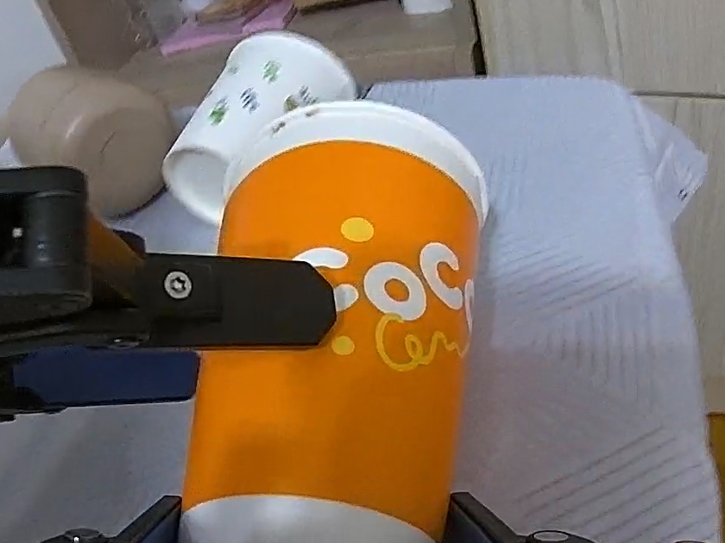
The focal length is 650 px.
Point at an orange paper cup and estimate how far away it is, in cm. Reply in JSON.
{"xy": [322, 457], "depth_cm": 11.6}
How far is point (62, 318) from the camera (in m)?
0.094
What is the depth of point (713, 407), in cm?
84.1
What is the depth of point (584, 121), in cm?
28.7
